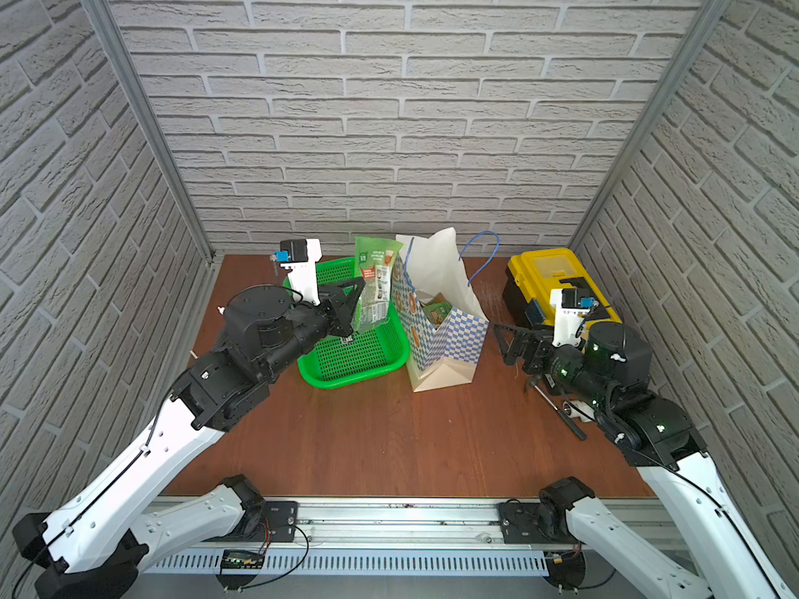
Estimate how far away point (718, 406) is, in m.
0.726
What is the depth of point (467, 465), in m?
0.832
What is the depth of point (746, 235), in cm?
67.2
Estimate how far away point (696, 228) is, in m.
0.778
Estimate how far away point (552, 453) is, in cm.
84.9
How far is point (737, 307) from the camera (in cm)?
68.9
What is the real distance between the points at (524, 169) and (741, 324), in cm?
58.0
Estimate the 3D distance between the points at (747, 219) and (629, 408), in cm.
47.6
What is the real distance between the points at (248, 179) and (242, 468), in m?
0.741
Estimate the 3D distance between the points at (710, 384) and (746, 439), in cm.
10.7
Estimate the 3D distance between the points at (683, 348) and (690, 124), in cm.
47.6
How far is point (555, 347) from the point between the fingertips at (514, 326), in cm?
10.7
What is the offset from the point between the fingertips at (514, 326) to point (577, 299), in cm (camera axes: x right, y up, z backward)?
4.6, 5.1, 12.3
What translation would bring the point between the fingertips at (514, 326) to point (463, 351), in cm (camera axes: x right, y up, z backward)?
-5.3, -7.2, -16.1
